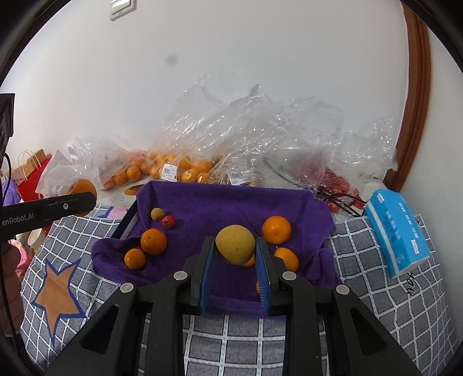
### Using the yellow-green fruit near (235,242) as the baseline, is the small red fruit near (167,222) farther from the camera or closer to it?
farther

### Would the gripper, opening to 0.011 meters, be wide enough for the yellow-green fruit near (235,242)? (Y/N)
N

### From the small red fruit near (167,222), in which camera directions and by how much does the purple towel near (203,209) lie? Left/right, up/down, forward/back please. Use meters. Use signs: + is right and down and forward.
[0.052, -0.019, 0.046]

